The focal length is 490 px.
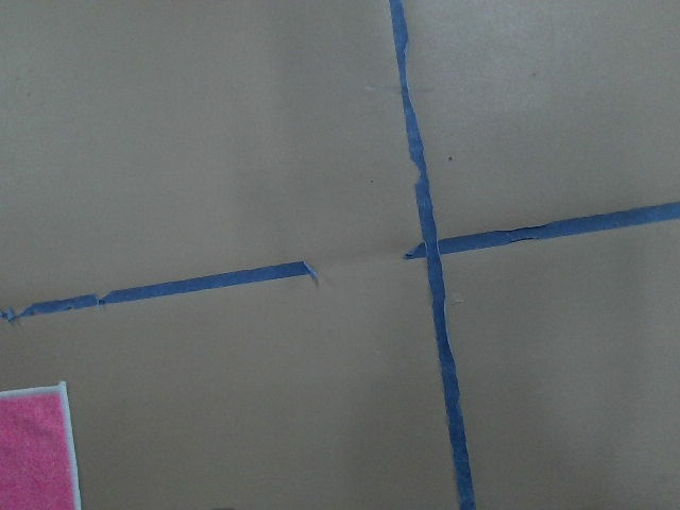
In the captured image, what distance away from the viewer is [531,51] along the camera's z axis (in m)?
0.320

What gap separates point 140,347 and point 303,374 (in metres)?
0.137

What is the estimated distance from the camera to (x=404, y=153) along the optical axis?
33.9 cm

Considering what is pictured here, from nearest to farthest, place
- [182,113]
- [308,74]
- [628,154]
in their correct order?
[628,154] → [308,74] → [182,113]

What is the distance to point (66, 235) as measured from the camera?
1.352 ft

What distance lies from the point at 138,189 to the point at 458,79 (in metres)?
0.259

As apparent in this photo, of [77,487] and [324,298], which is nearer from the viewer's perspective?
[324,298]

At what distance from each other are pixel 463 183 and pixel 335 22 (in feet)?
0.498

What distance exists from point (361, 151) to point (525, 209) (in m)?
0.117

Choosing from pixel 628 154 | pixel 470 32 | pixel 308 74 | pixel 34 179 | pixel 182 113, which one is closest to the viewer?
pixel 628 154

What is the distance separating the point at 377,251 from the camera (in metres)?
0.341

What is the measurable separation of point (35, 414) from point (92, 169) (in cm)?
21.1

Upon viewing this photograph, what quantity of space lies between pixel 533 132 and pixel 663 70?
82mm

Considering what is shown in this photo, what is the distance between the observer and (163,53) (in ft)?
1.299

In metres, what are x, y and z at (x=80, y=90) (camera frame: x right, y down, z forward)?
(-0.222, -0.138, 0.416)

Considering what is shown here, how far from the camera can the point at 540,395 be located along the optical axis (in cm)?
30.9

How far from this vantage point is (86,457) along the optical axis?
0.396 meters

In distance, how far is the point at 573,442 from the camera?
30.2 centimetres

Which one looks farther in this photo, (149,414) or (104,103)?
(104,103)

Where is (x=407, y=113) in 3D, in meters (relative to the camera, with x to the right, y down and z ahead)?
(0.046, -0.097, 0.340)

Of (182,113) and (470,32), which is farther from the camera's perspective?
(182,113)

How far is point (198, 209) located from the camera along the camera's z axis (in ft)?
1.247

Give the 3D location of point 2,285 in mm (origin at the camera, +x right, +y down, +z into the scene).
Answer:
(-296, 28, 428)
